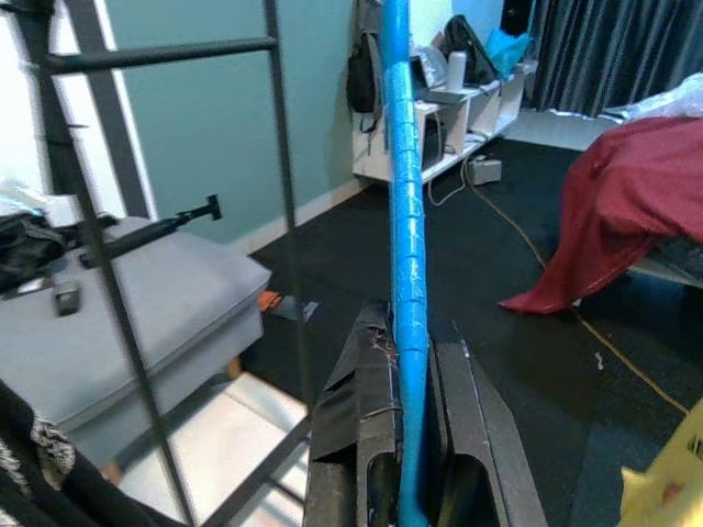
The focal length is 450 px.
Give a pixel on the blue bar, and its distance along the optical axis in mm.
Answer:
[401, 221], 92 mm

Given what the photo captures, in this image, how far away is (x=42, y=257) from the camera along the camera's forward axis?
94.1 centimetres

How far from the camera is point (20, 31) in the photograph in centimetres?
32.8

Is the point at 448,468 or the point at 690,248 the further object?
the point at 690,248

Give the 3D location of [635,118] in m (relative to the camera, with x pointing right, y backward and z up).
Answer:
(0.962, -1.499, 0.476)

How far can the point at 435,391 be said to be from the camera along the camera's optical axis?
7.2 cm

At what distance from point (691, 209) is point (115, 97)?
1.441 metres

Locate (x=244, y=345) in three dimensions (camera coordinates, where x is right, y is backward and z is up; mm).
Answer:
(-265, -1071, -213)

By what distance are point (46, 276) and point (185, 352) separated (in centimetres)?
37.0

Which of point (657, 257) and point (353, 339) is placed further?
point (657, 257)

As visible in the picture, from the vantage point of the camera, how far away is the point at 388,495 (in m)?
0.062

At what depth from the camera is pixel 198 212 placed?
1195 mm

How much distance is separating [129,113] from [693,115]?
1662mm

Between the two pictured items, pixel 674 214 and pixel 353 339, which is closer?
pixel 353 339

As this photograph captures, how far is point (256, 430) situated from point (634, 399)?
0.901 meters

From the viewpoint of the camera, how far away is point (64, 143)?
14.71 inches

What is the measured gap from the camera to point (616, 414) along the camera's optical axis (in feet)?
3.328

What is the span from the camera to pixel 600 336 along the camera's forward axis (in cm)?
125.3
